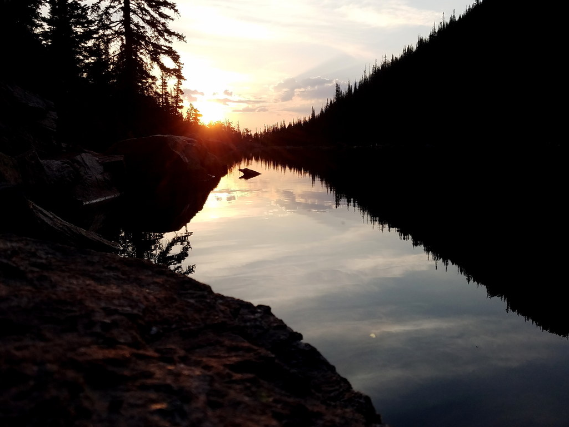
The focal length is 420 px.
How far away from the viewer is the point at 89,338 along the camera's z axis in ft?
7.43

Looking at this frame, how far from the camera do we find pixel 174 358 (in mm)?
2322

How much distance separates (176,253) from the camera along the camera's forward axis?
26.0ft

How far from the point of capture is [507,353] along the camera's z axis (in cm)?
406

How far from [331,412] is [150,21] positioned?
27.8 metres

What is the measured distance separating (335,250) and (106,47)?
2328cm

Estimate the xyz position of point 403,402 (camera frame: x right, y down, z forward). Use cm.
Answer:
(94, 150, 330)

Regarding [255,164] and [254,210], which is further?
[255,164]

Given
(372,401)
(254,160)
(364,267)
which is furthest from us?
(254,160)

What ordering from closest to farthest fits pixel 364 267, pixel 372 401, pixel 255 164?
1. pixel 372 401
2. pixel 364 267
3. pixel 255 164

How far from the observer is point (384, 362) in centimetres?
387

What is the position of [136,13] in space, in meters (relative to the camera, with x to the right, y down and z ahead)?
(-8.51, -11.56, 25.08)

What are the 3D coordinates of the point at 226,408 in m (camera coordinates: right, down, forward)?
(-0.26, 0.88, 1.93)

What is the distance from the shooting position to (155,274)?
3669 millimetres

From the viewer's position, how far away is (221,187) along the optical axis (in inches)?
813

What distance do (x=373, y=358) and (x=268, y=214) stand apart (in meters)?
8.58

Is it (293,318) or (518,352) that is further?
(293,318)

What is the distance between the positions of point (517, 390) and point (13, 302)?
370cm

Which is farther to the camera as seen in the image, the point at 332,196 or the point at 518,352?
the point at 332,196

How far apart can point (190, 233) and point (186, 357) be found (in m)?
7.59

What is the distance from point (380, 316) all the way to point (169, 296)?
2.64 meters

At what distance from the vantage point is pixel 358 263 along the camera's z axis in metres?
7.20

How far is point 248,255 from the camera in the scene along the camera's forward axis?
766 cm
